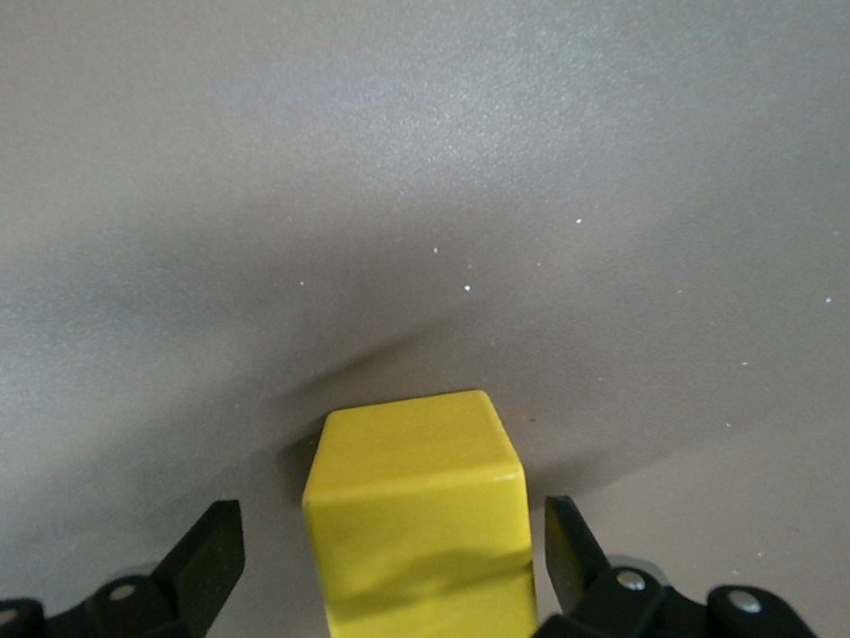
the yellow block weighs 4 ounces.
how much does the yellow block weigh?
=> the yellow block weighs 4 ounces.
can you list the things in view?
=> a yellow block, two black gripper fingers with screws, and a grey surface with small pale specks.
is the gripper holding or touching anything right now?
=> it doesn't look like it's gripping anything, since there's a gap between each finger and the object between them.
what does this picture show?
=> a yellow block sits on a plain grey surface between the two black fingers of a gripper.
